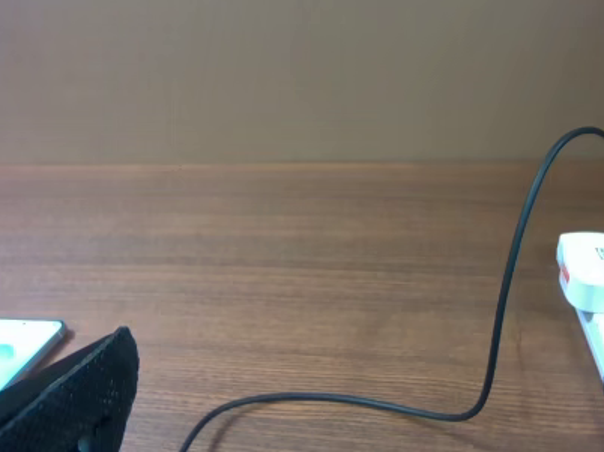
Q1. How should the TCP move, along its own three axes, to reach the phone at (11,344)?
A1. left: 0.267 m, down: 0.186 m, forward: 0.199 m

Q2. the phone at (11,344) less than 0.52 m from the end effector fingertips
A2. yes

